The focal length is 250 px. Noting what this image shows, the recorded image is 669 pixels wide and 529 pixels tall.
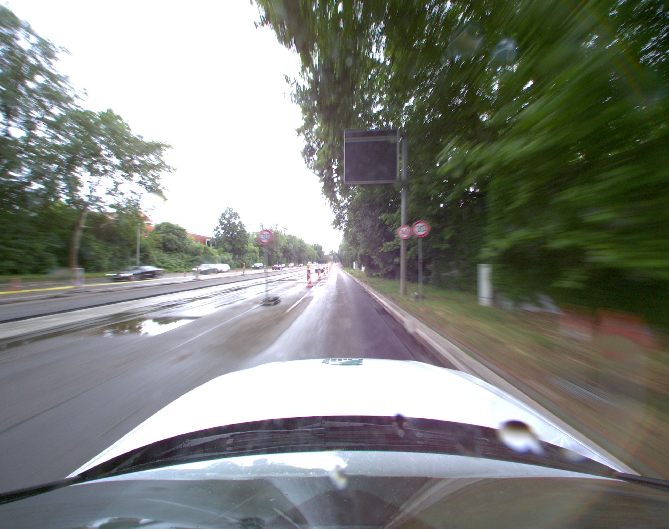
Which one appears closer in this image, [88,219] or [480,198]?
[480,198]

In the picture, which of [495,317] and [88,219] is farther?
[88,219]

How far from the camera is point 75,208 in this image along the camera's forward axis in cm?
2837

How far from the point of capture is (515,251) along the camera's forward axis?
766cm

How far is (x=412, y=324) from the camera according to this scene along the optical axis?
598 centimetres

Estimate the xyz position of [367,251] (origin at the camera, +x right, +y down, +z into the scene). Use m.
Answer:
(2.61, -1.06, 23.11)

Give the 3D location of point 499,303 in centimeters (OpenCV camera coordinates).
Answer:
(505, 126, 787)

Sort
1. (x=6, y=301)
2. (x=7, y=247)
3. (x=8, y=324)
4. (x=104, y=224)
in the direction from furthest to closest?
(x=104, y=224)
(x=7, y=247)
(x=6, y=301)
(x=8, y=324)

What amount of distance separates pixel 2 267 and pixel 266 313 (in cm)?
2448

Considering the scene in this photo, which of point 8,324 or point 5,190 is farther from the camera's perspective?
point 5,190

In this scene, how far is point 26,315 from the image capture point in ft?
24.2

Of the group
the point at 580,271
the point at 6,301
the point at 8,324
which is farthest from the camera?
the point at 6,301

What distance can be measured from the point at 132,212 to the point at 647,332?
3622 cm

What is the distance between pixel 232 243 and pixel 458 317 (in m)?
61.5

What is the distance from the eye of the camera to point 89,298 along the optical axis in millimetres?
10663

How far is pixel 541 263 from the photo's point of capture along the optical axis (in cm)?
734

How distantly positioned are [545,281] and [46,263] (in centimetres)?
3483

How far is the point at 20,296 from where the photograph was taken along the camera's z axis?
1149cm

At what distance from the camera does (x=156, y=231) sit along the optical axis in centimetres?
4113

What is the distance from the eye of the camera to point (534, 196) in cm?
748

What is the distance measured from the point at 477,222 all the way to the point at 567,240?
575cm

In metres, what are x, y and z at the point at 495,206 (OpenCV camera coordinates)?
(4.90, -1.74, 7.85)

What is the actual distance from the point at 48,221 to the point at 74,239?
3.24 metres
